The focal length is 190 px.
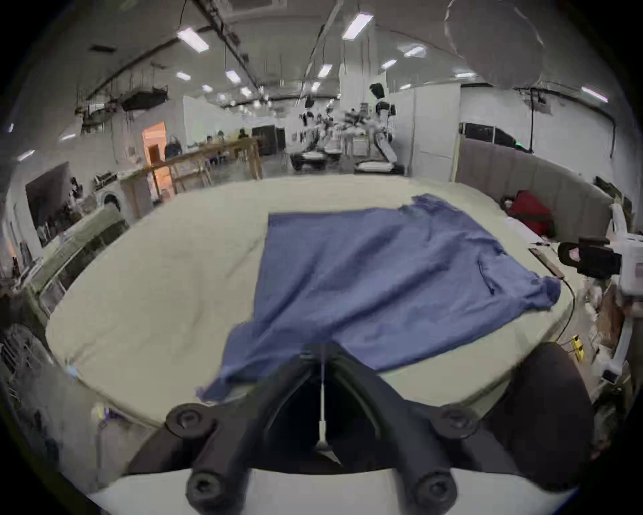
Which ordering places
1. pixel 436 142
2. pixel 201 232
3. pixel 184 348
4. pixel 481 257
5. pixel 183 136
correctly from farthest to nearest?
1. pixel 183 136
2. pixel 436 142
3. pixel 201 232
4. pixel 481 257
5. pixel 184 348

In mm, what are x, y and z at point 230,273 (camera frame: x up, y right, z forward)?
(-28, -166, 323)

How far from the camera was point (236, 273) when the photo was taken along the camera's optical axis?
0.324m

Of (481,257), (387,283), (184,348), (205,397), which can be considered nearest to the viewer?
(205,397)

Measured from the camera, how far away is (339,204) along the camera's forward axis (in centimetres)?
61.2

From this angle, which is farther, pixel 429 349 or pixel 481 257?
pixel 481 257

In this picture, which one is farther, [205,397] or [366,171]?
[366,171]

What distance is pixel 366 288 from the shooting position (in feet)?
0.925

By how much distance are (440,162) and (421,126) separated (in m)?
0.755

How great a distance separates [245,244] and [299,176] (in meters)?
0.779

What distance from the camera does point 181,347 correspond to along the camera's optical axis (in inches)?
7.62

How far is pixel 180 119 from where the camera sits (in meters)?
3.961

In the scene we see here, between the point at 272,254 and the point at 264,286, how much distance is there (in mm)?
89

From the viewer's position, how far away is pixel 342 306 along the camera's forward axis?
0.254 metres

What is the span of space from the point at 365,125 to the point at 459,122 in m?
1.401

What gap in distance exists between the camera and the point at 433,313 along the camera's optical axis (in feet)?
0.797

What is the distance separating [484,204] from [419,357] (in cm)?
94.8

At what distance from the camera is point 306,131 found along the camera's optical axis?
10.292 feet

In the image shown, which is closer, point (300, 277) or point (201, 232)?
point (300, 277)

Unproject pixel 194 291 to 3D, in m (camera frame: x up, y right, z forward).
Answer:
(-0.059, -0.223, 0.282)

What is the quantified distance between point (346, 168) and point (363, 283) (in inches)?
150.09

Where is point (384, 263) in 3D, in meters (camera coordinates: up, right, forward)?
(-0.009, 0.113, 0.332)

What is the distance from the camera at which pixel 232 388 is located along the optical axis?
0.536 feet
